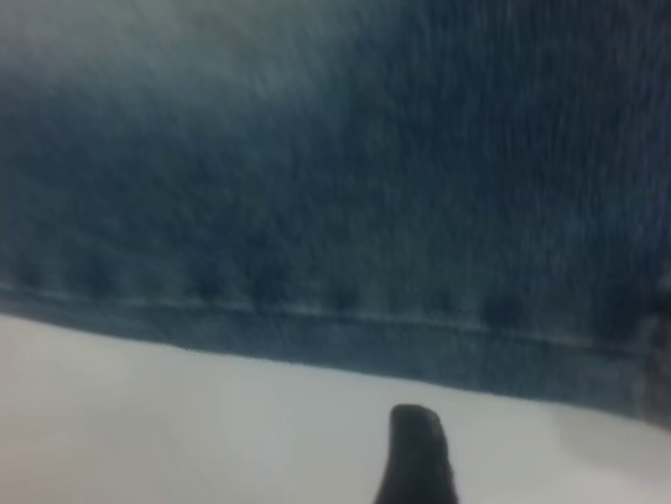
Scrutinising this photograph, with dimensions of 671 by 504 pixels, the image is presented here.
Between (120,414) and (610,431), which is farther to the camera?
(120,414)

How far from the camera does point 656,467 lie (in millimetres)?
192

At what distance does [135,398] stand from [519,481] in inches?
5.37

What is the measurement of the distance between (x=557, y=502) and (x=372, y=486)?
55 mm

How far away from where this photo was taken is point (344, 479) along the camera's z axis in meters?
0.241

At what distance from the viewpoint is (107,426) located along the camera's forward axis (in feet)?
0.920

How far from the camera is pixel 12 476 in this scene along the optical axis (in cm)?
30.1

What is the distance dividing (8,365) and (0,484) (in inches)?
2.20

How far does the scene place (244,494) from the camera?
0.260 meters

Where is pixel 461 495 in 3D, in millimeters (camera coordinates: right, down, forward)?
(16, 31, 95)

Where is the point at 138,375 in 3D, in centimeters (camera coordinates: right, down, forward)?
(-7.0, 4.4, 26.6)

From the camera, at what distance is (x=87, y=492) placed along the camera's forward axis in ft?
0.939

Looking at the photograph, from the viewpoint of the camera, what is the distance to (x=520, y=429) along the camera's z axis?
0.208m

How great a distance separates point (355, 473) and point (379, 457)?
13mm

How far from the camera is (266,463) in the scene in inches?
9.98

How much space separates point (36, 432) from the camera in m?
0.292

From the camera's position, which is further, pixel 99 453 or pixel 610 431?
pixel 99 453

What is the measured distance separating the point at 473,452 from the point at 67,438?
0.530ft

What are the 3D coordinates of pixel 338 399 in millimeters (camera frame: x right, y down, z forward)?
(1, 45, 231)

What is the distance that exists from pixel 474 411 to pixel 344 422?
4.4 cm
